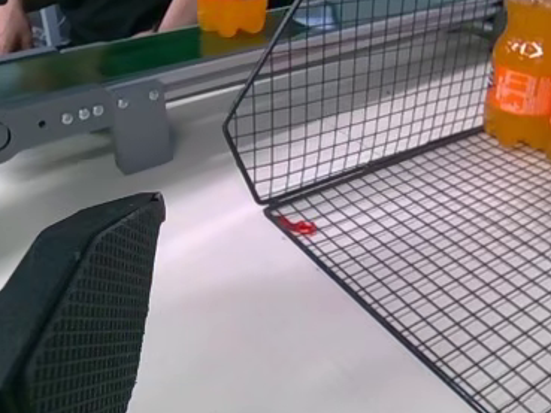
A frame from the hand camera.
Query: Is it the spot at pixel x=63, y=270 or the spot at pixel x=484, y=312 that's closer to the camera?
Result: the spot at pixel x=63, y=270
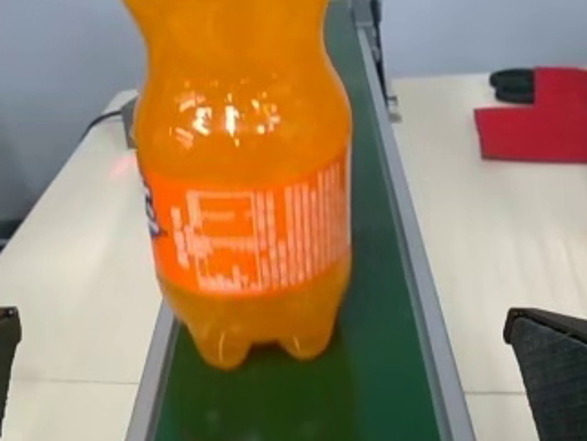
Query: Is it the spot at pixel x=261, y=181 or the spot at pixel x=106, y=336 that's closer to the camera?
Result: the spot at pixel x=261, y=181
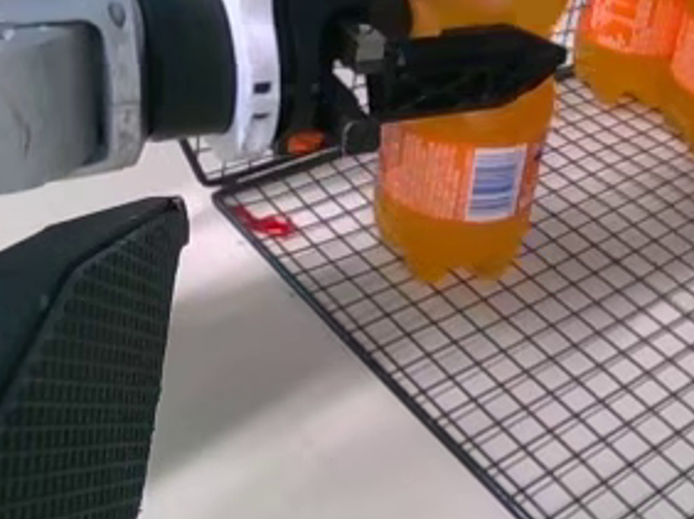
Query: Is it the spot at pixel x=641, y=480 or the spot at pixel x=313, y=306 that's closer to the camera?
Result: the spot at pixel x=641, y=480
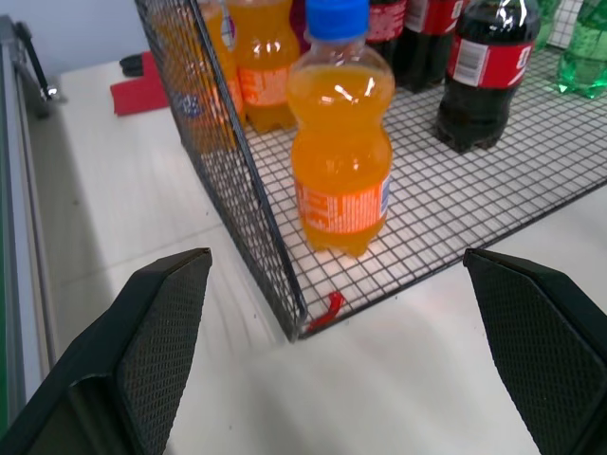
Query: Is it the spot at pixel x=128, y=186 or the spot at pixel x=358, y=408 that's closer to the camera?
Result: the spot at pixel x=358, y=408
